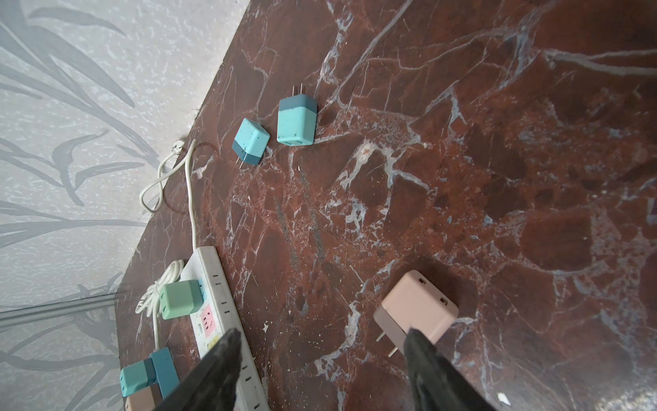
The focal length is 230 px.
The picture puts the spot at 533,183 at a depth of 5.9 in.
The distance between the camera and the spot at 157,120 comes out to 18.5 in.
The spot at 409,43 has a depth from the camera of 8.1 in.
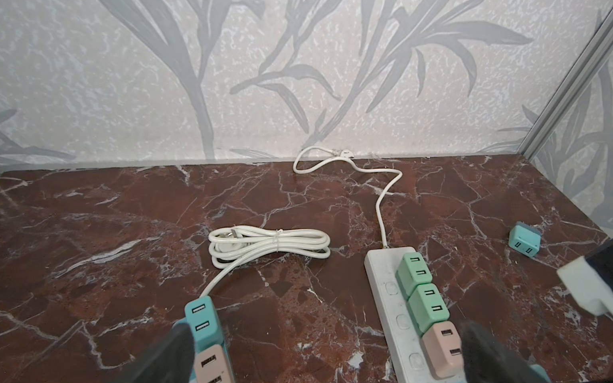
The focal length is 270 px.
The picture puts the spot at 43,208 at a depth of 18.4 in.
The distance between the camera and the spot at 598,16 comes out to 19.4 in.
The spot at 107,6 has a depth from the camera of 16.2 in.
